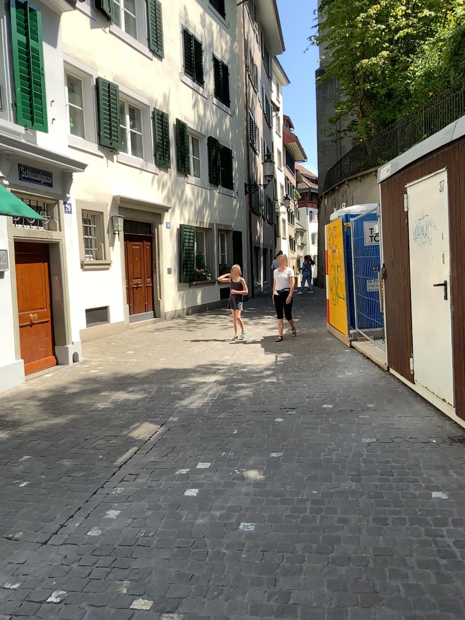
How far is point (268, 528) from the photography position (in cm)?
295

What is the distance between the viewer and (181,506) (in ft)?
10.8

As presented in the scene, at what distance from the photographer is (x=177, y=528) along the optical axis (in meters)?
3.02

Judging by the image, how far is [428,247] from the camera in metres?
4.68

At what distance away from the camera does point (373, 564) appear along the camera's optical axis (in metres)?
2.53

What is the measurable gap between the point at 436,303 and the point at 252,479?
2.32 m

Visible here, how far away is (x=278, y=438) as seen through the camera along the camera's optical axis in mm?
4395

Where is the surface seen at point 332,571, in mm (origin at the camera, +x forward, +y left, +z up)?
(2502, -477, -1278)

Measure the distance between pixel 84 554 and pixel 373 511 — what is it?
166 cm

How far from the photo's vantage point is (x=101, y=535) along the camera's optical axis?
3.00 meters

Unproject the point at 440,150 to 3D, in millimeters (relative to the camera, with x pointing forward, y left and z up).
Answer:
(4328, -1739, 1326)

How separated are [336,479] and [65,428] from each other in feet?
8.73

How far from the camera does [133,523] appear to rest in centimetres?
311

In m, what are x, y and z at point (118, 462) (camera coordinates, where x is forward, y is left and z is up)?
(4.05, 0.90, -1.21)

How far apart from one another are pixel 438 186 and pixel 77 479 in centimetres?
371

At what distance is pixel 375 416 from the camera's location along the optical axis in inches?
187
